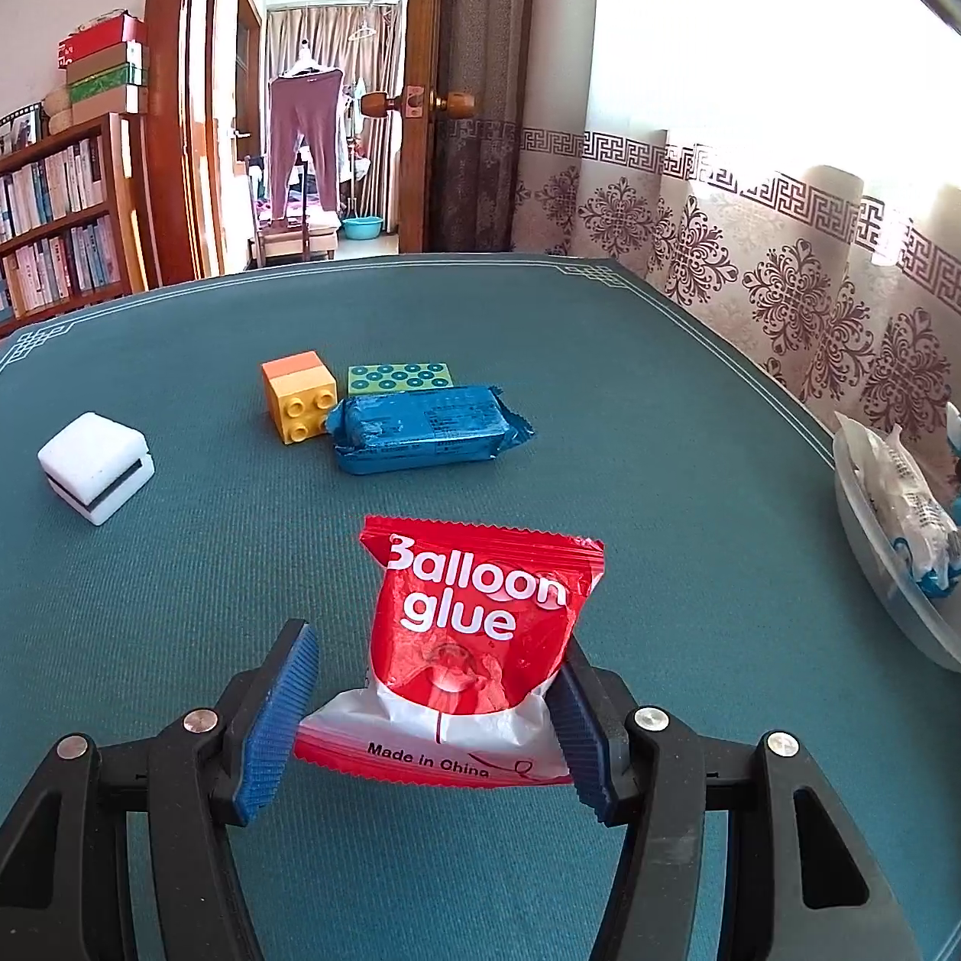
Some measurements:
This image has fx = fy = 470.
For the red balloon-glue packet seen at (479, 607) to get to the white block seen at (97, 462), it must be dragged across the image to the left.
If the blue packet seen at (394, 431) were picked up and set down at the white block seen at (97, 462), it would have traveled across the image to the left.
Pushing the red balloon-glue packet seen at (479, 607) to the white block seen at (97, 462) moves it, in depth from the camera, farther
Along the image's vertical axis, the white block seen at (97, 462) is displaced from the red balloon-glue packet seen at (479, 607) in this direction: up.
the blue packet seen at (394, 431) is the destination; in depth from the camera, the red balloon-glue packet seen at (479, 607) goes farther
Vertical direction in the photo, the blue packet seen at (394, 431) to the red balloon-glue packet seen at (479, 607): down.
